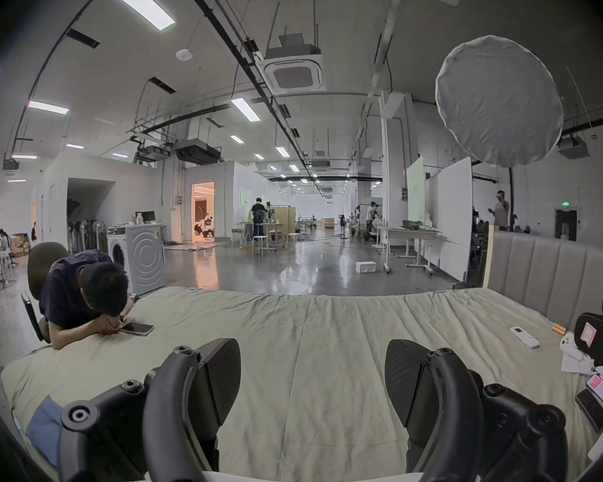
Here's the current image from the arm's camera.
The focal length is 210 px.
Input: The point at (446, 173) — depth, in m? A rough figure will do.
Output: 2.8m.
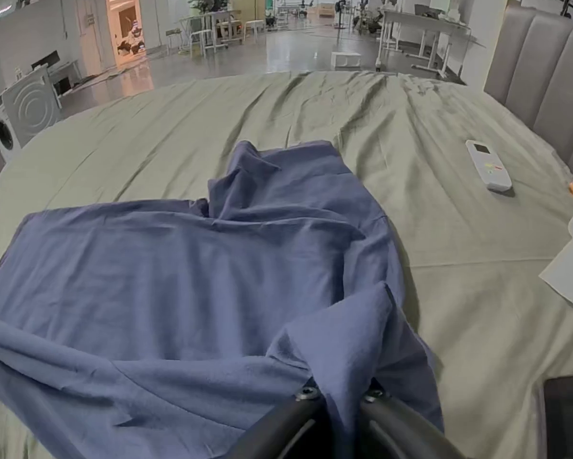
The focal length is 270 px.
Input: The point at (416, 124) — depth, in m? A rough figure will do.
Output: 0.5m.
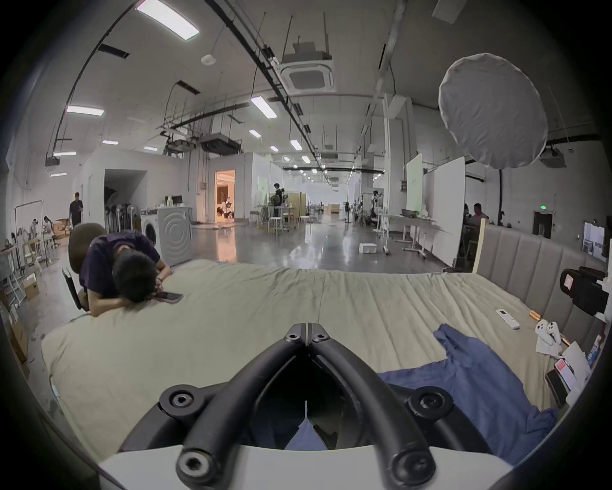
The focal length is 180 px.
Input: The point at (457, 170) — depth, in m? A rough figure will do.
Output: 2.0m.
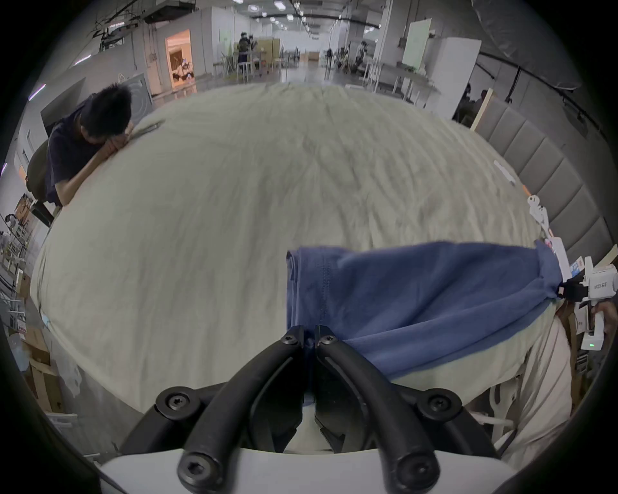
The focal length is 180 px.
Input: The point at (306, 198) — depth, in m? A rough figure will do.
Output: 0.2m.
